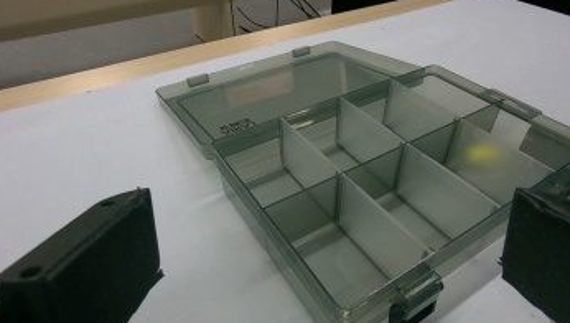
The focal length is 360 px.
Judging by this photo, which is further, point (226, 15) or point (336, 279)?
point (226, 15)

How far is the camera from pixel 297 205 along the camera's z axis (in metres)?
0.19

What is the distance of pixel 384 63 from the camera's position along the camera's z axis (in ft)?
1.27

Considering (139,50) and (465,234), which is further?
(139,50)

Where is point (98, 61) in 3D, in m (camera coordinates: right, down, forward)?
(-1.016, -0.542, 2.008)

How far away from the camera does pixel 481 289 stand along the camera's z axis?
0.604 ft

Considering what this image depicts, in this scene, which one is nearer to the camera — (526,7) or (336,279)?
(336,279)

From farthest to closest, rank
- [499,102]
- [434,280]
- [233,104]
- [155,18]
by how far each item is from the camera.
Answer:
[155,18]
[233,104]
[499,102]
[434,280]

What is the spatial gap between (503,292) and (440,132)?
9.9 cm

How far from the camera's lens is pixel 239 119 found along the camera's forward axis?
12.05 inches

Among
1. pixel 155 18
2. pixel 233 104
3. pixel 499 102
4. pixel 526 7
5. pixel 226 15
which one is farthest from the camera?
pixel 155 18

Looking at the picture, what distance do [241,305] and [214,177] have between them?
3.99 inches

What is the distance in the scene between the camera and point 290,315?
177 millimetres

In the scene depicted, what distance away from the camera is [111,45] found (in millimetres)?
2174

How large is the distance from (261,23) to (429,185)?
2.29 meters

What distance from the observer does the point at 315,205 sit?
197 millimetres

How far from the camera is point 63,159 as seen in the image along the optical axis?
276mm

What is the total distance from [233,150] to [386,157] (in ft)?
0.32

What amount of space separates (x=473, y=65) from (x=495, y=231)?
265 mm

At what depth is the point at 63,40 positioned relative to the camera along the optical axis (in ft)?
7.28

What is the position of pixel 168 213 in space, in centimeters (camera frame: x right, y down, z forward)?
(-7.4, 3.3, 23.2)

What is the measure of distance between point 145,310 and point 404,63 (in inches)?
13.29

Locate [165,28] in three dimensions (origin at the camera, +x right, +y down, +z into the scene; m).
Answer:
(-0.764, -0.851, 2.360)
